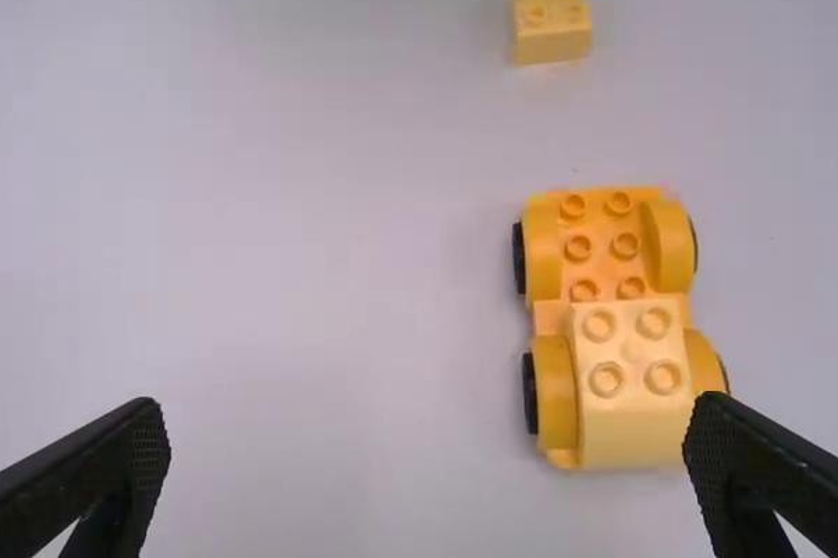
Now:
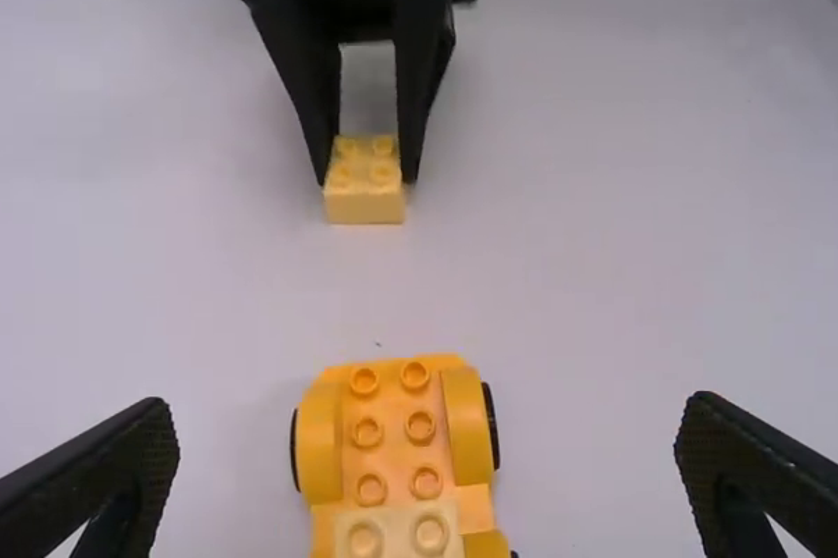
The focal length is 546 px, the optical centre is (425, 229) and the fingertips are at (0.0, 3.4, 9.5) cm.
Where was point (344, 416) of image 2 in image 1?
[559, 233]
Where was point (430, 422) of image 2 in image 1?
[636, 241]
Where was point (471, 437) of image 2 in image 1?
[676, 256]
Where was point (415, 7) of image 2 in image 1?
out of view
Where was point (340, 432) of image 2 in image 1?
[558, 245]
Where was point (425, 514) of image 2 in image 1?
[653, 307]
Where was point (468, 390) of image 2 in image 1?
[675, 216]
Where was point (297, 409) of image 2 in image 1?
[518, 224]
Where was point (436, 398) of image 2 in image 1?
[640, 223]
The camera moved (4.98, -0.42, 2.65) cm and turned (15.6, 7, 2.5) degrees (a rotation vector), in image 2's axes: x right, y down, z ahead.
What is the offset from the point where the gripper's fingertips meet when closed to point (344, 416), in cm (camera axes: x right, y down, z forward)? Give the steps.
In image 1: (559, 233)
Lens distortion: small
Without the rotation = (559, 233) rotated by (-15.6, -7, -2.5) degrees = (497, 379)
Shift in x = 497 - 344 = 153 px
Pixels from centre = 497 - 425 = 72 px
Depth = (focal length * move right - pixels from centre * move ahead) / shift = (546 * 4.98 - 72 * 2.65) / 153 = (2719.08 - 190.8) / 153 = 2528.28 / 153 = 16.5 cm
Right of the camera = (x - centre x) * depth / focal length = (344 - 425) * 16.5 / 546 = -2.4 cm
Down from the camera = (y - centre y) * depth / focal length = (416 - 229) * 16.5 / 546 = 5.7 cm
From the fingertips = (right, down, depth) - fingertips = (-2.4, 5.7, 16.5) - (0.0, 3.4, 9.5) = (-2.4, 2.3, 7.0) cm
Would closing now pinch that exact spot? no
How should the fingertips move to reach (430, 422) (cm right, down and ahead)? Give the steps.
In image 1: (636, 241)
Lens distortion: small
Without the rotation = (636, 241) rotated by (-15.6, -7, -2.5) degrees = (573, 383)
Shift in x = 573 - 430 = 143 px
Pixels from centre = 573 - 425 = 148 px
Depth = (focal length * move right - pixels from centre * move ahead) / shift = (546 * 4.98 - 148 * 2.65) / 143 = (2719.08 - 392.2) / 143 = 2326.88 / 143 = 16.3 cm
Right of the camera = (x - centre x) * depth / focal length = (430 - 425) * 16.3 / 546 = 0.1 cm
Down from the camera = (y - centre y) * depth / focal length = (422 - 229) * 16.3 / 546 = 5.8 cm
From the fingertips = (right, down, depth) - fingertips = (0.1, 5.8, 16.3) - (0.0, 3.4, 9.5) = (0.1, 2.4, 6.8) cm
Would closing now pinch that exact spot? no
